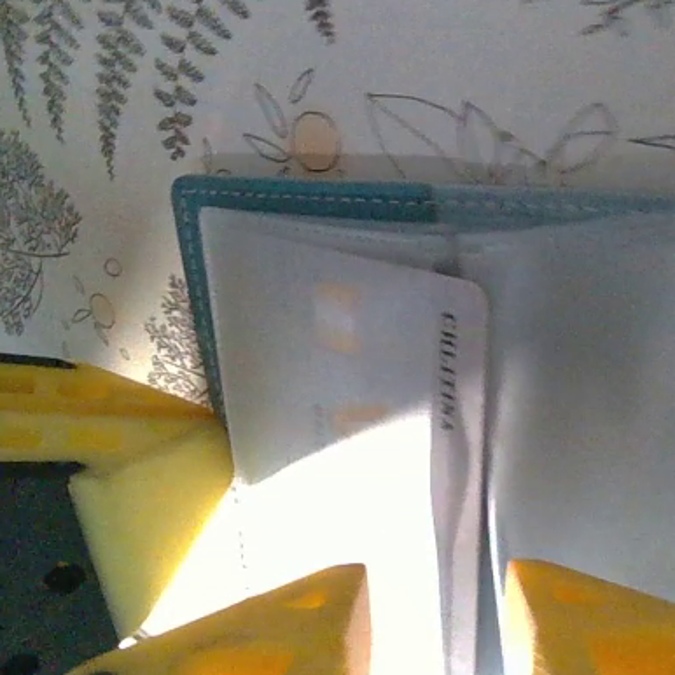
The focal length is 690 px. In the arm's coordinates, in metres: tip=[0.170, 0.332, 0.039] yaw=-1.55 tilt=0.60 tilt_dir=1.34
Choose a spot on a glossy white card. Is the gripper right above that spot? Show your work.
Glossy white card: pixel (331, 357)
Going straight down, the gripper lands at: (501, 533)
Error right in the picture ≈ -0.031 m
Error up in the picture ≈ 0.025 m
Picture right, in the arm's axes = (cos(yaw), sin(yaw)) = (cos(-1.55), sin(-1.55)) = (0.021, -1.000)
Picture up, in the arm's axes = (-sin(yaw), cos(yaw)) = (1.000, 0.021)
Move = error right × picture right + error up × picture up = -0.031 × (0.021, -1.000) + 0.025 × (1.000, 0.021) = (0.024, 0.032) m
New position = tip + move = (0.170, 0.332) + (0.024, 0.032) = (0.194, 0.364) m
Distance to move = √(0.024² + 0.032²) = 0.040 m
Lined up (within 0.02 m)? 0.040 ≥ 0.02, so no
